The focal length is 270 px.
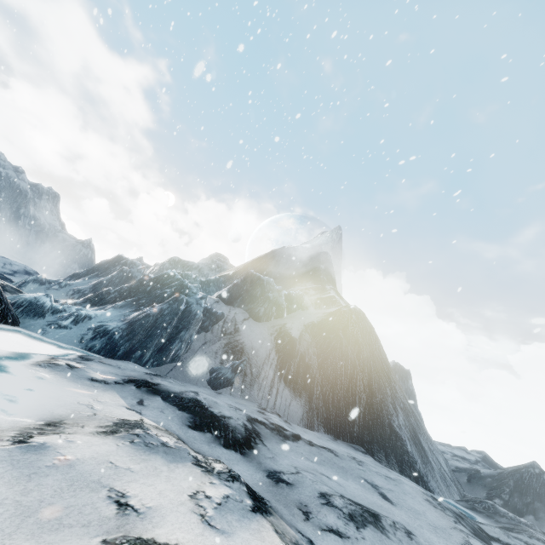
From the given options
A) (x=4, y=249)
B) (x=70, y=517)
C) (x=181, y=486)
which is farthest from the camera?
(x=4, y=249)

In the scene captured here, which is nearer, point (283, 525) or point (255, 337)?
point (283, 525)

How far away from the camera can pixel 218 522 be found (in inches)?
123

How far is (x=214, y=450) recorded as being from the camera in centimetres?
654

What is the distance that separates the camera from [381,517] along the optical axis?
618 centimetres

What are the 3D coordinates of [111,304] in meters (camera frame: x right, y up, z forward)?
(-9.60, -1.90, 16.20)

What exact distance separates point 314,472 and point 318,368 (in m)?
10.9

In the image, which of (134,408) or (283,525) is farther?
(134,408)

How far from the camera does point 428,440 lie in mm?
19359

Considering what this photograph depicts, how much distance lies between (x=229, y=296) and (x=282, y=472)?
1804cm

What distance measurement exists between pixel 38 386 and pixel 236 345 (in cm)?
1239

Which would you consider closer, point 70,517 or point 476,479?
point 70,517

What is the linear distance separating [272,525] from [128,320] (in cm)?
1355

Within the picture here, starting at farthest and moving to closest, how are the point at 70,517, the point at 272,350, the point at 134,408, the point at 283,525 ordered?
the point at 272,350 > the point at 134,408 > the point at 283,525 > the point at 70,517

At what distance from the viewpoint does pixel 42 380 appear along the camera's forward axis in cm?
658

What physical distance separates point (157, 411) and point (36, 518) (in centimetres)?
515

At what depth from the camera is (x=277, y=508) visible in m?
4.66

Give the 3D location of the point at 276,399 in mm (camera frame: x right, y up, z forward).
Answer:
(214, -7110, 15219)

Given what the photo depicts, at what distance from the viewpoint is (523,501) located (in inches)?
739

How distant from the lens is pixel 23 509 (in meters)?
2.44

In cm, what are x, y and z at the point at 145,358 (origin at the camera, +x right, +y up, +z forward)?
(-652, -443, 1396)

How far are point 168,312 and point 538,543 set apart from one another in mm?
19591

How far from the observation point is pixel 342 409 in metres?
17.0
